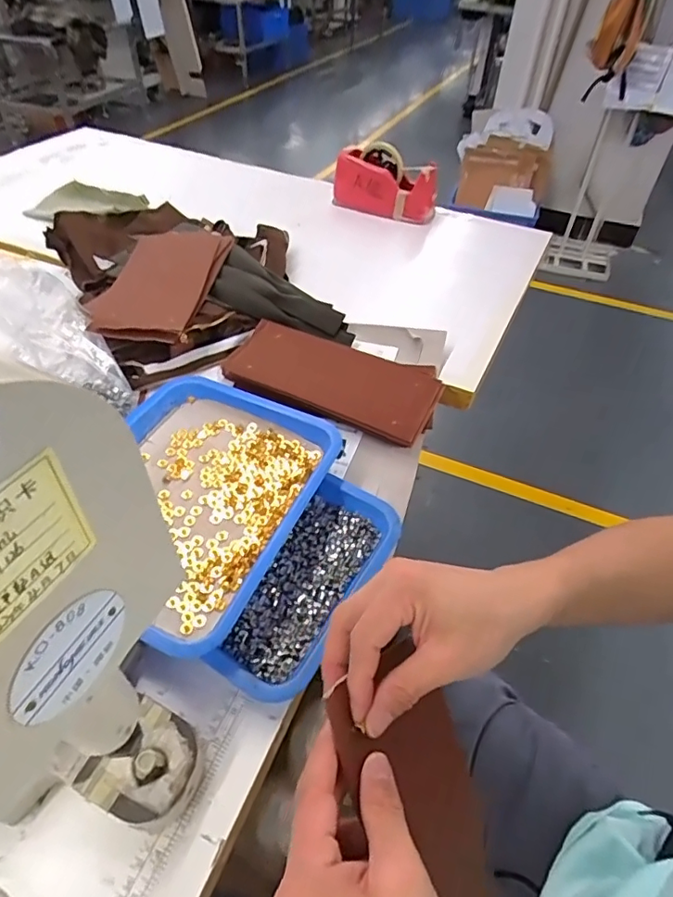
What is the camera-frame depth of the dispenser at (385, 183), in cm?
101.9
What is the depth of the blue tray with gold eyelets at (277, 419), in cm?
51.3
